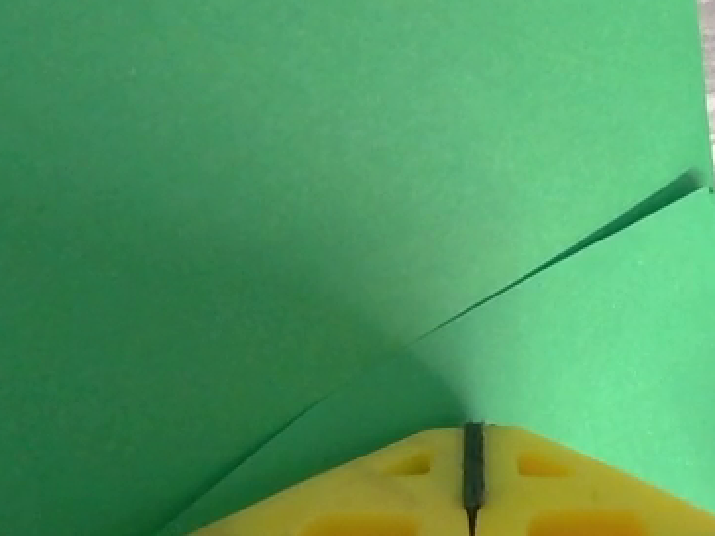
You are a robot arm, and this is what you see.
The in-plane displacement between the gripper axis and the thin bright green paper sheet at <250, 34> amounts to 2.1 cm to the left and 5.3 cm up.
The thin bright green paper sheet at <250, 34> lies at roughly 7.2 cm from the camera.
